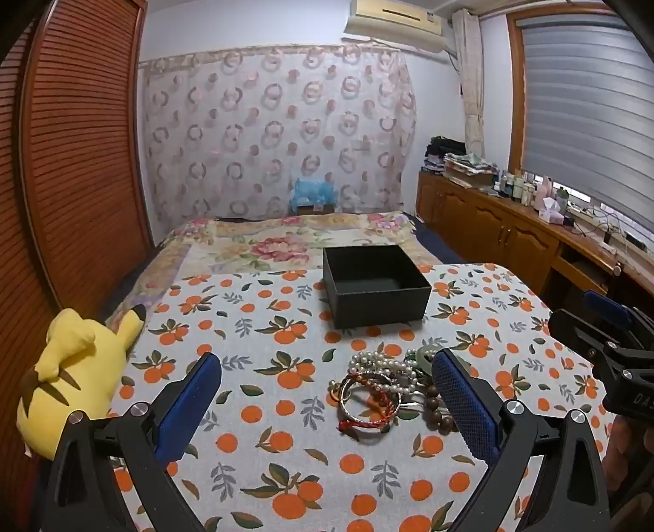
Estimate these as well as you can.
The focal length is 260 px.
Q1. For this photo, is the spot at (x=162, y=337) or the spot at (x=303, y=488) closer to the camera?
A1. The spot at (x=303, y=488).

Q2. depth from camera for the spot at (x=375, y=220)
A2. 1545 millimeters.

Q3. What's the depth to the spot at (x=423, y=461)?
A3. 176 millimeters.

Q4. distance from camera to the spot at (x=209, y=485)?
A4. 148 millimeters.

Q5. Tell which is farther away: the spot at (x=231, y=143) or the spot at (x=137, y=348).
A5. The spot at (x=231, y=143).

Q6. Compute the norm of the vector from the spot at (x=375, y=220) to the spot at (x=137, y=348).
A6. 1433 millimeters.

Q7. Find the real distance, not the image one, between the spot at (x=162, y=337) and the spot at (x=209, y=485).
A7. 219 millimeters.

